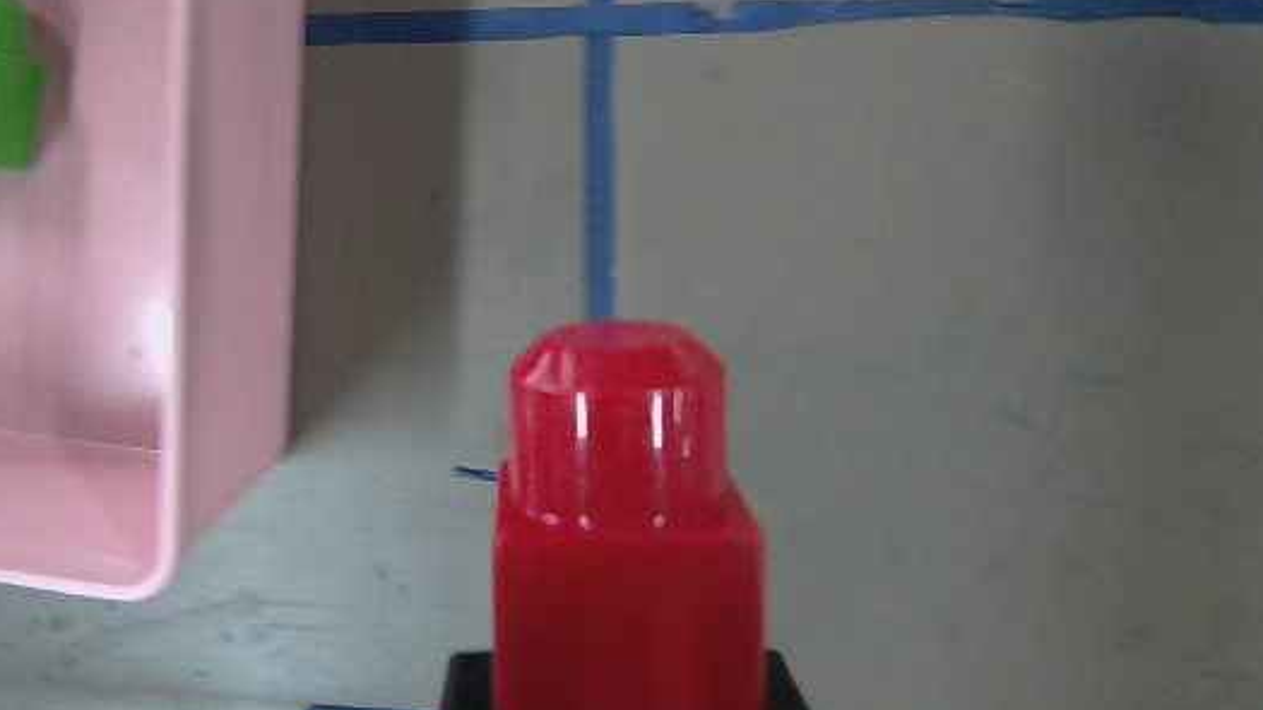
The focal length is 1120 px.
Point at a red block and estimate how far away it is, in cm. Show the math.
Position in the image: (626, 530)
Endpoints: (496, 582), (763, 582)
Size in pixels = 763 - 496 = 267 px
Physical size ~ 3.2 cm
Depth = focal length * physical size / size in pixels = 1120 * 3.2 / 267 = 13.4 cm
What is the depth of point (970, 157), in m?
0.343
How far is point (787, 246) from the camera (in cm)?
35.5
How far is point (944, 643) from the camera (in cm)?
36.0
